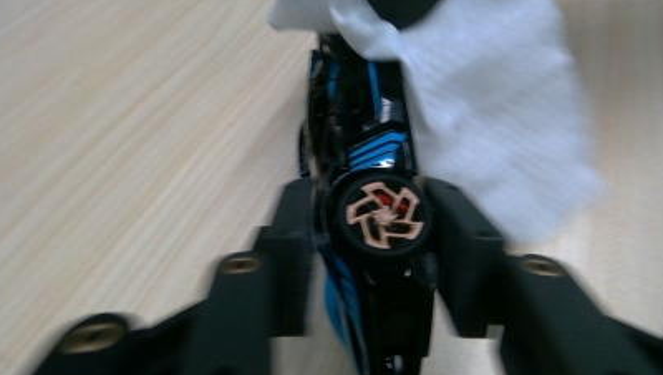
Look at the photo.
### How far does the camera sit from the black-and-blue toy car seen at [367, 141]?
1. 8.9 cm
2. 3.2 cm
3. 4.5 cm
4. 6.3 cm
1. 8.9 cm

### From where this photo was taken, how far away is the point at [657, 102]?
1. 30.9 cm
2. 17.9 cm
2. 17.9 cm

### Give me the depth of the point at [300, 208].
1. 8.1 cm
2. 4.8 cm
1. 8.1 cm

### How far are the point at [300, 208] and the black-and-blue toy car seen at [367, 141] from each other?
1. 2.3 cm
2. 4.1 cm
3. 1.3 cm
1. 2.3 cm

